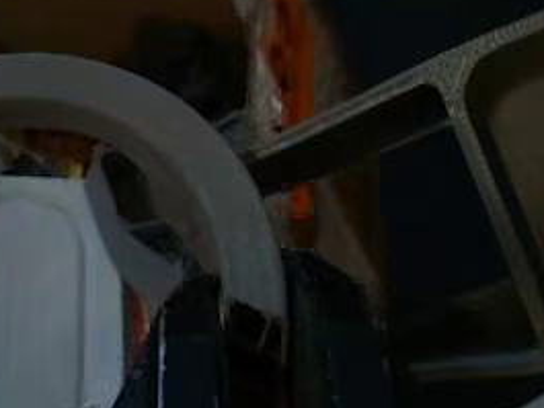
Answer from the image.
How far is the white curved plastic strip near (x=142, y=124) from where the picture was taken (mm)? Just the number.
115
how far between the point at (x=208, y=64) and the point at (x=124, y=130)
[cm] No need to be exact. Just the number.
34
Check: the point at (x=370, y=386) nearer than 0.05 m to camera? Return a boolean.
false
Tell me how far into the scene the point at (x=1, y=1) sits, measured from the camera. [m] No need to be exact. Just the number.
0.44
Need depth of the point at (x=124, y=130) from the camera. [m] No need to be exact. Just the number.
0.12
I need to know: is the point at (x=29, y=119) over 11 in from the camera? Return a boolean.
false
